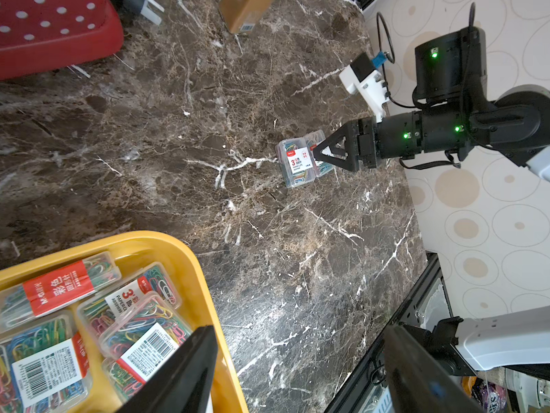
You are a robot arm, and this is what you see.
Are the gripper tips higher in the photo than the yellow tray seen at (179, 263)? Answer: No.
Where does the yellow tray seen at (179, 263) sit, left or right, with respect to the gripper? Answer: Left.
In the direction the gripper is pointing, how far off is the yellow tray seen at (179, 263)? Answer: 11.8 centimetres.
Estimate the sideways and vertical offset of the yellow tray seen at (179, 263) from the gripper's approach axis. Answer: Left by 11.8 centimetres and down by 6.2 centimetres.
